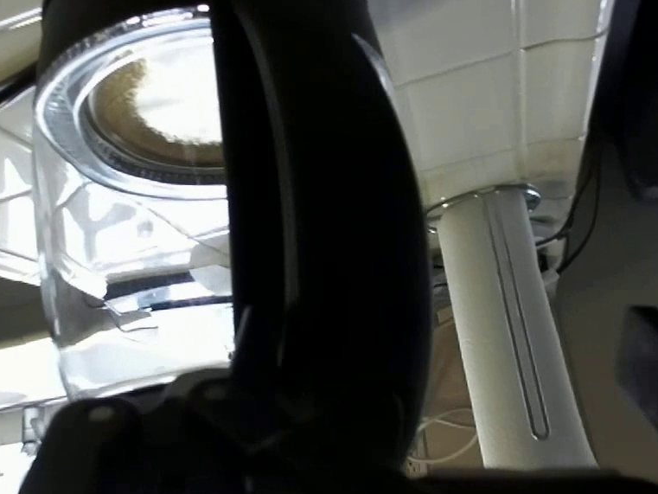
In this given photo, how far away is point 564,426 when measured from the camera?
564mm

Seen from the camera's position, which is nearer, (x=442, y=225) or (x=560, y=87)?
(x=560, y=87)

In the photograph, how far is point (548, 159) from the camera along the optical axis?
0.569 meters

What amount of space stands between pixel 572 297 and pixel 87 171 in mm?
1172

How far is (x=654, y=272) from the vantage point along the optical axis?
1276mm

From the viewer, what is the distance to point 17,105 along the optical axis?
37.2cm

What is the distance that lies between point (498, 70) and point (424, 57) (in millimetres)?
57

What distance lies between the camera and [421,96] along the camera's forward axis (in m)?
0.428

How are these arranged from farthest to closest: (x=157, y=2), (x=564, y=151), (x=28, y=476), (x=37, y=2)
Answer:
(x=564, y=151), (x=37, y=2), (x=157, y=2), (x=28, y=476)

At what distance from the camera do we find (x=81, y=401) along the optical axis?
108mm

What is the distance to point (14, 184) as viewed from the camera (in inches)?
18.14

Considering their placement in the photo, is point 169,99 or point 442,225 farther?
point 442,225

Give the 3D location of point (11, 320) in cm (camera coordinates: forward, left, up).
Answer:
(111.3, 55.8, -13.0)

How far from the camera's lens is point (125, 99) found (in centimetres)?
29.1

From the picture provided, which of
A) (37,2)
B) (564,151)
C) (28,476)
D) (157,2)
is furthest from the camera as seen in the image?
(564,151)

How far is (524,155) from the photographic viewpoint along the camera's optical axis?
1.810 feet

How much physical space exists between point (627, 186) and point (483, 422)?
841 millimetres

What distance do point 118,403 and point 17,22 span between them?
0.271 metres

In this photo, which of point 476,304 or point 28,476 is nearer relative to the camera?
point 28,476

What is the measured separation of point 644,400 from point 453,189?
0.465 m

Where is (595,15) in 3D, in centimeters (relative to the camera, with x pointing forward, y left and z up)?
(36.7, -15.3, 13.3)

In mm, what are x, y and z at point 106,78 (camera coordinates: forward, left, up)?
(268, 93, 71)

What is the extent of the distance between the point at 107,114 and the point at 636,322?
0.242 metres
